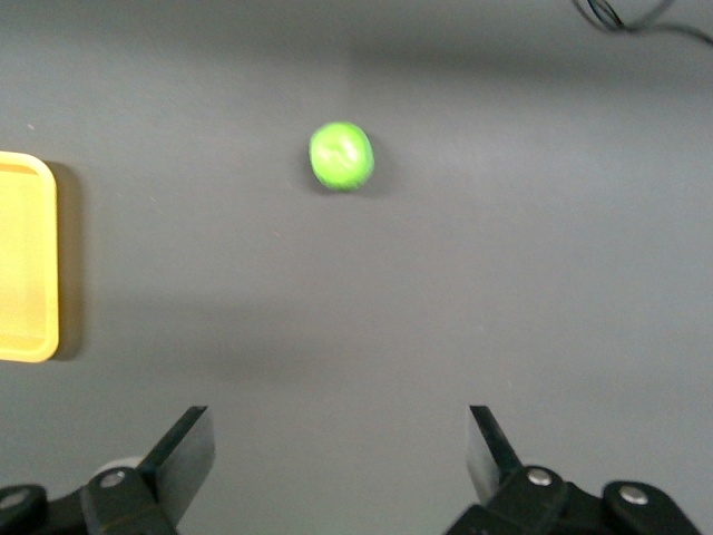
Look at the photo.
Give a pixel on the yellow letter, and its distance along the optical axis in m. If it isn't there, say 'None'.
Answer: None
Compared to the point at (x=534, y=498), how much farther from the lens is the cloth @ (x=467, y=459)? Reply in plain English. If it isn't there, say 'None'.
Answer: None
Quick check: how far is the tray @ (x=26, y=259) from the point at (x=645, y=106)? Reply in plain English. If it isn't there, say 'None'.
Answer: Straight line: 0.800 m.
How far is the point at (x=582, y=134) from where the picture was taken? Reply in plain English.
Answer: About 0.518 m.
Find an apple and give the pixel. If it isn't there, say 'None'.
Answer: (x=340, y=155)
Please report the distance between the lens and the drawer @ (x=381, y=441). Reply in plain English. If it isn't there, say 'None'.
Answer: None
